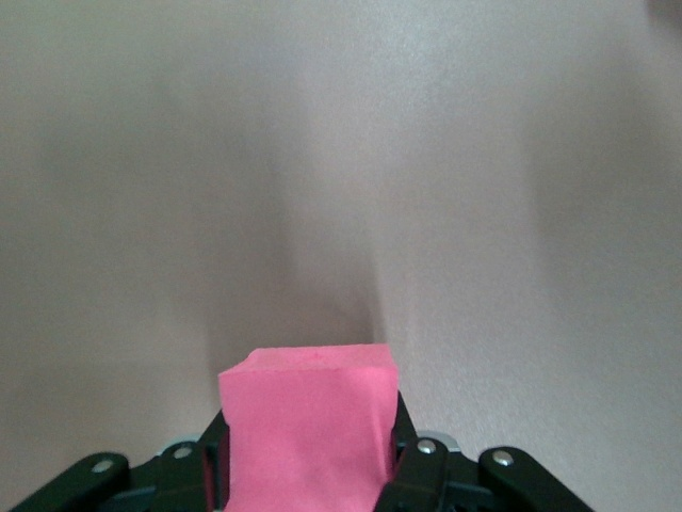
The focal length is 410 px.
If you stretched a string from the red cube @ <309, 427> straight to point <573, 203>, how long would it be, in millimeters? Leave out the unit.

169

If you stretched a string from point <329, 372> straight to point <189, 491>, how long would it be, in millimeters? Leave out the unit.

52

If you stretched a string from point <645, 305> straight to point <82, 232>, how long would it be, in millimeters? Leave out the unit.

282

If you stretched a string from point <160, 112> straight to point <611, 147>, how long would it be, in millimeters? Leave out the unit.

232

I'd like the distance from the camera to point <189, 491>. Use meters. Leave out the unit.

0.091

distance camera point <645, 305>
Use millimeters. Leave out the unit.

201

